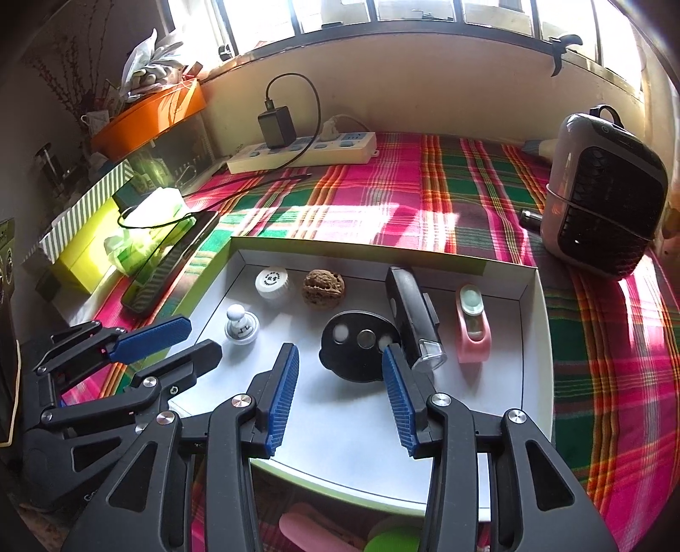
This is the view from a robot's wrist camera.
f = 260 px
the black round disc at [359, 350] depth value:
5.7 in
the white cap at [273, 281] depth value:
7.5 in
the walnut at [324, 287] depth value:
6.7 in
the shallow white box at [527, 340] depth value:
5.3 in
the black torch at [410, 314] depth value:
5.6 in
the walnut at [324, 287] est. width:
1.2 in
